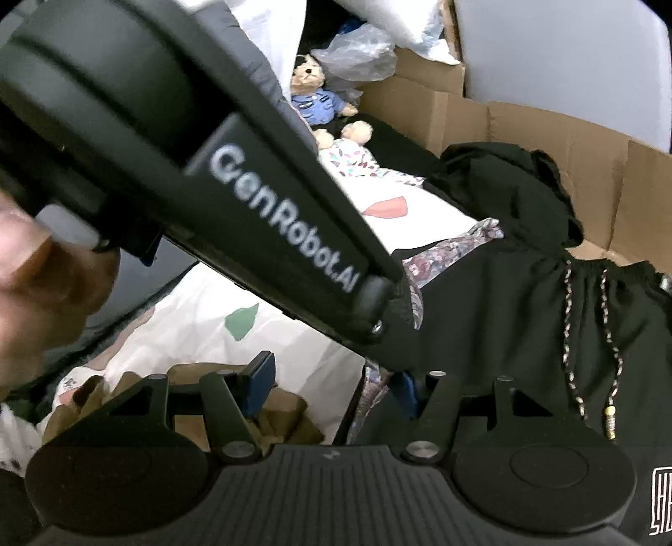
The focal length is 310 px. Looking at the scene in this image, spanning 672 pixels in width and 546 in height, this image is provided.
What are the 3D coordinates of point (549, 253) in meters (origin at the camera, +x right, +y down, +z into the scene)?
(0.317, -0.046, 0.379)

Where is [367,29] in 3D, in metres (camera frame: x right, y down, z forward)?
(0.073, -0.546, 0.501)

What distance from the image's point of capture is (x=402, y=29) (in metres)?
0.45

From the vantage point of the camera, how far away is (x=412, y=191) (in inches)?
20.35

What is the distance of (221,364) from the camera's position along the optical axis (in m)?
0.37

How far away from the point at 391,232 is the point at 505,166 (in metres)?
0.24

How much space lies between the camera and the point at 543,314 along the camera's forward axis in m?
0.31

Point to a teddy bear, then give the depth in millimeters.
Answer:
(315, 93), 631 millimeters

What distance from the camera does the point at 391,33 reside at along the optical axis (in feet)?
1.57

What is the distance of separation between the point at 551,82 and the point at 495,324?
0.47 metres

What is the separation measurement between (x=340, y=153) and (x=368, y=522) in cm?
67.8

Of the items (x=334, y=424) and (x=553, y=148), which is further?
(x=553, y=148)

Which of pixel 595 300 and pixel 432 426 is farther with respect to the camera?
pixel 595 300

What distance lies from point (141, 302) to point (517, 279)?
602 millimetres

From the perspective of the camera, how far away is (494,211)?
1.511 ft

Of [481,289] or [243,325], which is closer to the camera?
[481,289]

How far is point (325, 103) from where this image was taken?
649 millimetres

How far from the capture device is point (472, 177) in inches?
18.61
